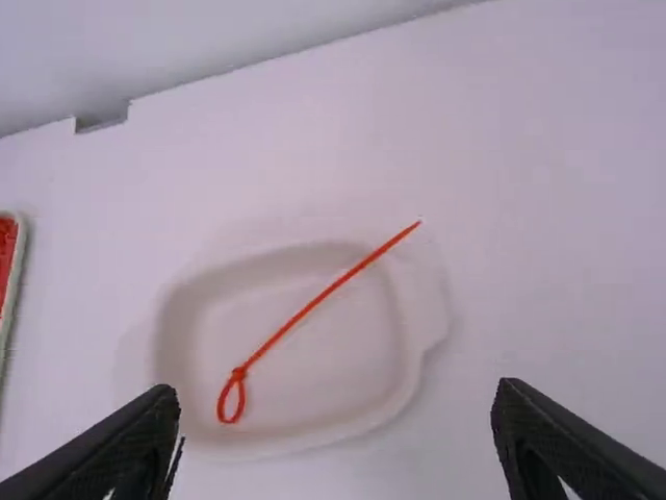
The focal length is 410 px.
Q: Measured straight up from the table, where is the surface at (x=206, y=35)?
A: 37 mm
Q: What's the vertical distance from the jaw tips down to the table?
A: 210 mm
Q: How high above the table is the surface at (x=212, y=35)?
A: 36 mm
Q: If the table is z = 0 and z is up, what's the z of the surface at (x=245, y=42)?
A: 17 mm
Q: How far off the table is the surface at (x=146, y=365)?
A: 41 mm
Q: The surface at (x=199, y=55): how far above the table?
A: 18 mm
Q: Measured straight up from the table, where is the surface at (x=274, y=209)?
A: 0 mm
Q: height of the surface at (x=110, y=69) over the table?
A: 31 mm
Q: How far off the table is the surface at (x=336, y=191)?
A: 0 mm
